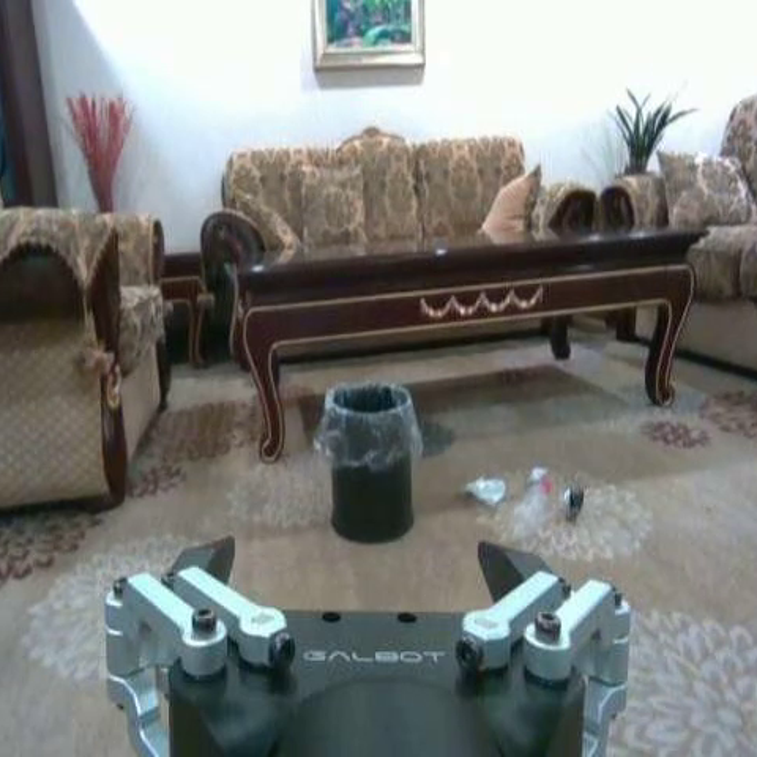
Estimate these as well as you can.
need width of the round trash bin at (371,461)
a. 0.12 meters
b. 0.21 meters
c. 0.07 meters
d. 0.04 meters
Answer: b.
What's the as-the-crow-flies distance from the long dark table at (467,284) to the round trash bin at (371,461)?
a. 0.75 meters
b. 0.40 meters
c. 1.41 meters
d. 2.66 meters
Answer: a.
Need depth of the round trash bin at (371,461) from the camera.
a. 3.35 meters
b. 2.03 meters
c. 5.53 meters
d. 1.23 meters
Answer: d.
